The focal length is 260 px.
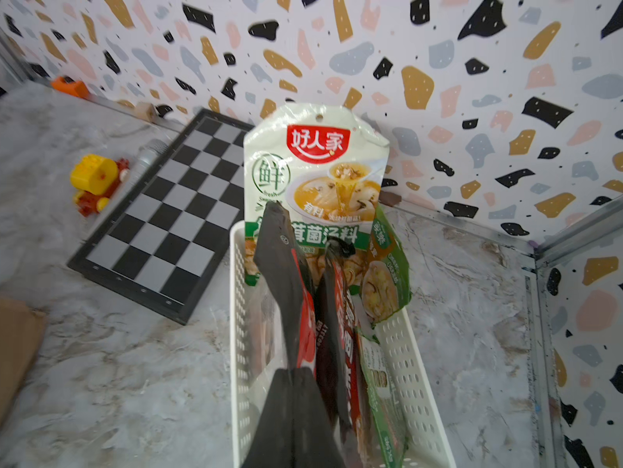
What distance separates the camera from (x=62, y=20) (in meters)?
0.460

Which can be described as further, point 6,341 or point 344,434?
point 6,341

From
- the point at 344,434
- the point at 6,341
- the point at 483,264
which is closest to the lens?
the point at 344,434

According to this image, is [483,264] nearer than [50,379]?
No

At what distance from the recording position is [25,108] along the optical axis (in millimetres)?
523

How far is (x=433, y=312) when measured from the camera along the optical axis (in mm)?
419

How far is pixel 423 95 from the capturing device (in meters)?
0.384

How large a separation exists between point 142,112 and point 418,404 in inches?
26.77

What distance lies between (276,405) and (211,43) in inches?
19.84

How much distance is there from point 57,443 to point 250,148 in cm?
40.0

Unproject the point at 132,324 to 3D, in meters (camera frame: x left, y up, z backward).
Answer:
(0.258, -0.121, -0.358)

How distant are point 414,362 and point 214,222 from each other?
0.327m

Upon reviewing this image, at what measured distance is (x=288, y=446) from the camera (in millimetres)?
63

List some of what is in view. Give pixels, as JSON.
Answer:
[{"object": "red-and-black packet", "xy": [281, 264]}]

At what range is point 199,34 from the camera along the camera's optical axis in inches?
16.15

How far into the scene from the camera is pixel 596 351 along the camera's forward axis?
1.320 ft

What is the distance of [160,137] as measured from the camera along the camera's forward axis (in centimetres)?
52.3

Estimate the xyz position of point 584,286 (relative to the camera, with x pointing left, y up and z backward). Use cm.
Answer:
(-43.3, -7.8, -44.8)
